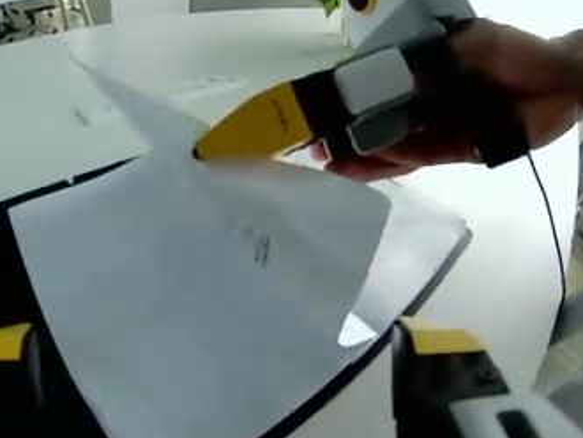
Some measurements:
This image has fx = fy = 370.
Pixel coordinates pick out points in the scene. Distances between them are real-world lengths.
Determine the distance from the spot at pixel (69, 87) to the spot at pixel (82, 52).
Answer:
21.9 centimeters
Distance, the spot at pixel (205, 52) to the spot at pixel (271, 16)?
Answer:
54.3 centimeters
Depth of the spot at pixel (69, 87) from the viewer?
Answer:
51.2 centimeters
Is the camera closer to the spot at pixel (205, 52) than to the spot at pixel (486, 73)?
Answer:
No
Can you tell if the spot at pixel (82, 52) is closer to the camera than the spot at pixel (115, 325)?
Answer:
No
